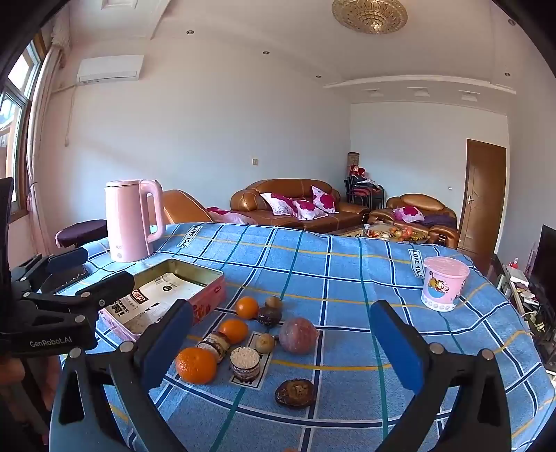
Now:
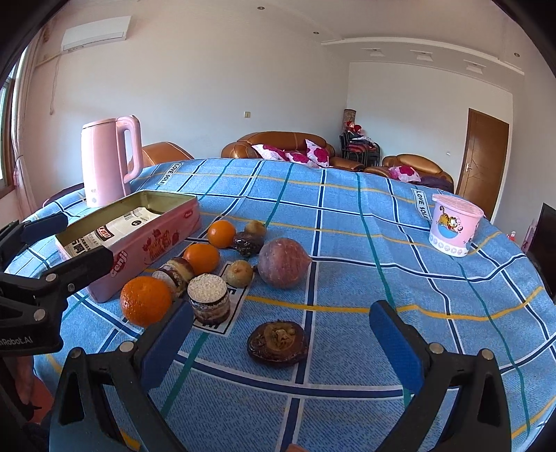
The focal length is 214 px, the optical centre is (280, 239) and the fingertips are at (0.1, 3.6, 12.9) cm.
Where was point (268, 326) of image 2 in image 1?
[289, 384]
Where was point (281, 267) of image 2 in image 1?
[297, 342]
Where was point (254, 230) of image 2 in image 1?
[273, 305]
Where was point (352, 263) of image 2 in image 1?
[351, 330]
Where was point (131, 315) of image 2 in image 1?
[188, 377]
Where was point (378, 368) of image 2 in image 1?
[365, 408]
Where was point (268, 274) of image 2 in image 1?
[287, 346]
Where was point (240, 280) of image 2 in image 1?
[266, 349]
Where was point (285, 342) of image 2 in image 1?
[301, 394]
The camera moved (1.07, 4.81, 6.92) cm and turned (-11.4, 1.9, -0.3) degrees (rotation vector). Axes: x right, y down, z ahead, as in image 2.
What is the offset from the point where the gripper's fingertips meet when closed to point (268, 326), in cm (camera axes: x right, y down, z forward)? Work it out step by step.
Match in image 1: (289, 384)
Lens distortion: too large to triangulate
Depth: about 13.8 cm
Right of the camera: about -0.9 cm
Down from the camera: about 6.0 cm
Offset = (right, down, depth) - fingertips = (-0.9, 6.0, 13.8) - (0.1, 3.6, 12.9) = (-1.0, 2.4, 0.9) cm
Between the fingers? no
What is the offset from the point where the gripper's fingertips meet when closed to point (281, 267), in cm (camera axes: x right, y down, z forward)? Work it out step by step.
Match in image 1: (297, 342)
Lens distortion: too large to triangulate
Depth: about 18.1 cm
Right of the camera = (x - centre x) * depth / focal length = (281 - 280) * 18.1 / 214 = 0.1 cm
Down from the camera = (y - centre y) * depth / focal length = (267 - 239) * 18.1 / 214 = 2.4 cm
Offset = (right, down, depth) - fingertips = (0.1, 2.4, 18.1) - (0.1, 3.6, 12.9) = (0.0, -1.2, 5.2) cm
Between the fingers? no
